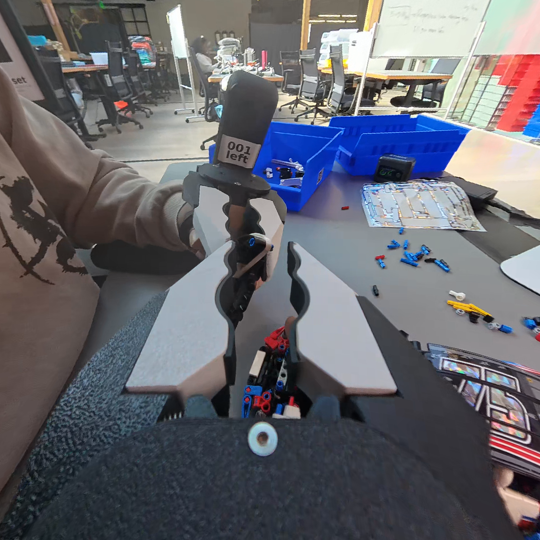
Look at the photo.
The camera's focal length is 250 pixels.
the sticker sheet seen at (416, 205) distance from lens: 49 cm
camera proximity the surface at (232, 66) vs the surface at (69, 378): the surface at (69, 378)
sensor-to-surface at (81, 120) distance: 305 cm
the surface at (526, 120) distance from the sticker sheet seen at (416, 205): 540 cm
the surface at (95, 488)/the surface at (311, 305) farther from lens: the surface at (311, 305)
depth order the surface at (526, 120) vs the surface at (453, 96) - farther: the surface at (526, 120)
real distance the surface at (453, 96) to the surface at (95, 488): 380 cm
